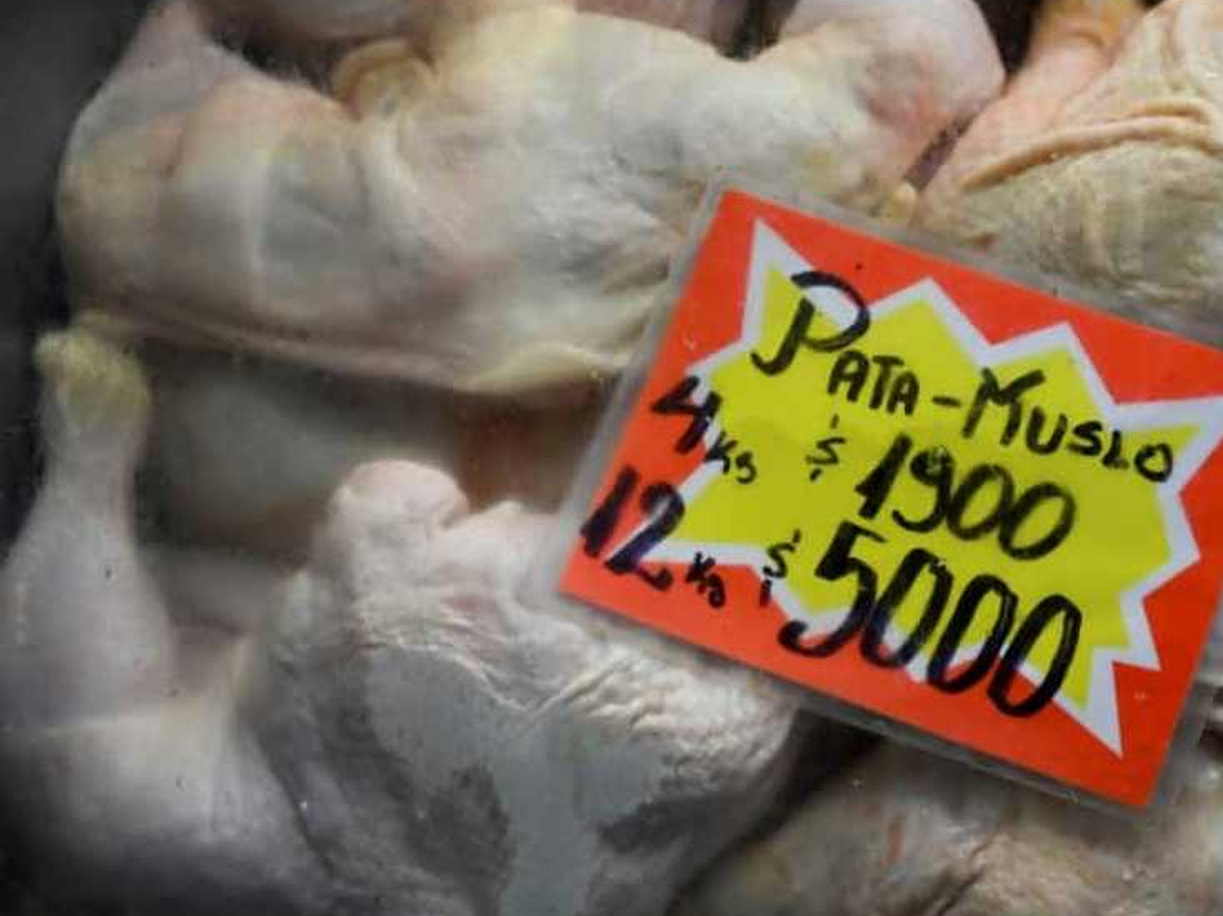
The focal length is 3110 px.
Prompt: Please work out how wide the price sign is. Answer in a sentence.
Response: The true width of the price sign is 0.150 m.

